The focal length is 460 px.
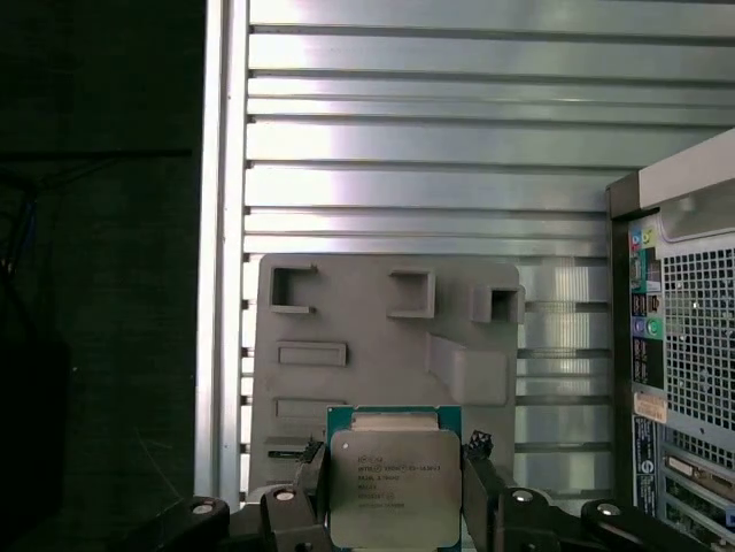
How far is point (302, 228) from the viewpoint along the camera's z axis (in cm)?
38.7

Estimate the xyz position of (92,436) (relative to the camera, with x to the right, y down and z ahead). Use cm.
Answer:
(-71.2, 40.1, 117.2)

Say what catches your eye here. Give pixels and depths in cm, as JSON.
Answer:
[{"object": "grey fixture plate", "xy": [379, 334], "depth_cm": 37.7}, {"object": "cpu", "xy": [393, 484], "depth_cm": 14.8}]

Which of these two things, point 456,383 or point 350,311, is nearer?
point 456,383

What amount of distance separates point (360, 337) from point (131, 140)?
111.5 cm

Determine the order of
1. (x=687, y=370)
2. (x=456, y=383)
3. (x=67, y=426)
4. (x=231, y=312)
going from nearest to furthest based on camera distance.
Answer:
(x=456, y=383) → (x=687, y=370) → (x=231, y=312) → (x=67, y=426)

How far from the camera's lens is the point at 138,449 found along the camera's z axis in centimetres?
117.0

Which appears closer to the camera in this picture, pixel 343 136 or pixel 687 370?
pixel 687 370

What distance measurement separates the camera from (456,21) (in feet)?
1.296

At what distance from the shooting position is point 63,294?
3.901ft

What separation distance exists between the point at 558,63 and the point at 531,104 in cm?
4.4

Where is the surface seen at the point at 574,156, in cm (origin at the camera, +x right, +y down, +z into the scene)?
(18.2, -10.9, 39.3)

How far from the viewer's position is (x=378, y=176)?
1.278ft

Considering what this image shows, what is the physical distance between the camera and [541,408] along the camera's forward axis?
1.264 feet

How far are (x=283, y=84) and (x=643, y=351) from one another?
0.369 m

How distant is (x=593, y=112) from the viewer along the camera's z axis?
1.297 ft

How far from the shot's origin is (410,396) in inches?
14.80

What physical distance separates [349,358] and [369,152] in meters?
0.175
